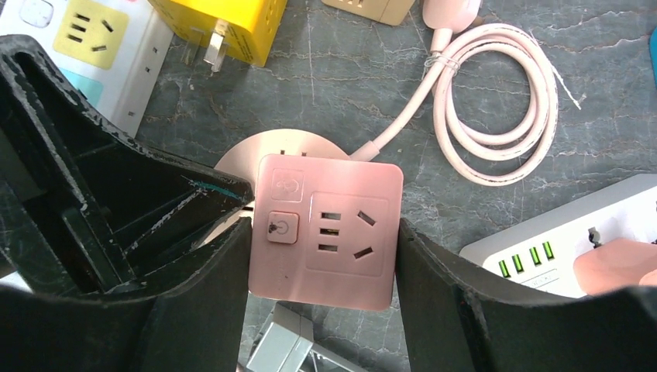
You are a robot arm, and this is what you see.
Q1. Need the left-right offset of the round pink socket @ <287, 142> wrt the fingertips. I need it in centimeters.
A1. 2.1 left

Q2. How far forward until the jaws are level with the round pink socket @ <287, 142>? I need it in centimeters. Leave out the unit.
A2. 6.3

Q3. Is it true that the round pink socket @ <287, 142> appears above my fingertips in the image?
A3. Yes.

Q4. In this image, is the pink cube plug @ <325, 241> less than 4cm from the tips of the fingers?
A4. Yes.

